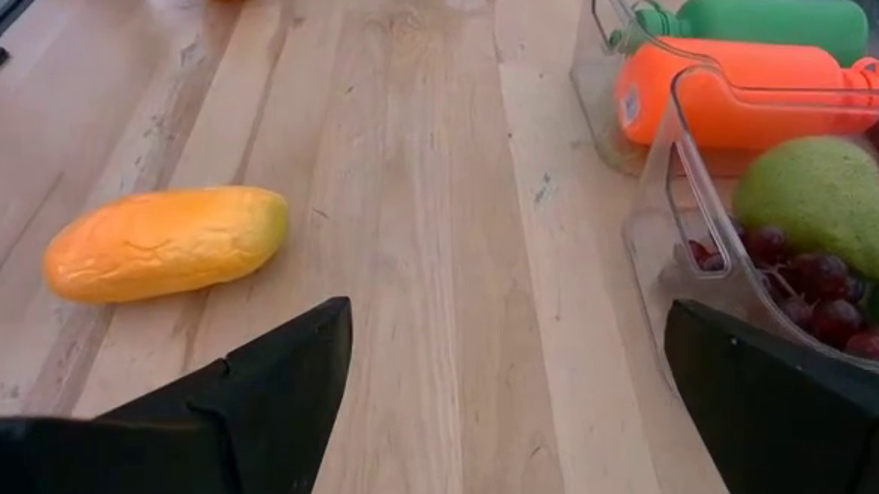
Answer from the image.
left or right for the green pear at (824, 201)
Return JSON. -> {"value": "right"}
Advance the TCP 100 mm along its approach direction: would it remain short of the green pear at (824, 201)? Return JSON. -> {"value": true}
